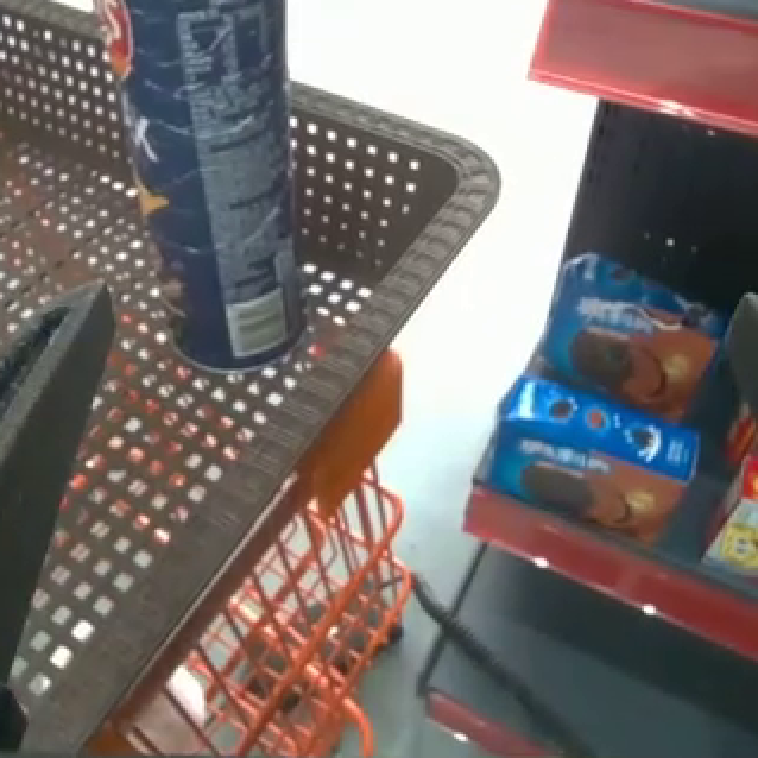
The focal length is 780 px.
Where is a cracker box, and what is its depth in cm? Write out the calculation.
Pixel: (592, 459)
Endpoints: (499, 426), (683, 490)
Size in pixels = √((683 - 499)² + (490 - 426)²) = 195 px
Real size ≈ 13.9 cm
Depth = focal length × real size / size in pixels = 780 × 13.9 / 195 = 55.6 cm
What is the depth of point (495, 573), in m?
1.08
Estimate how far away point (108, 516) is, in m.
0.32
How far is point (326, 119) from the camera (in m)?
0.36
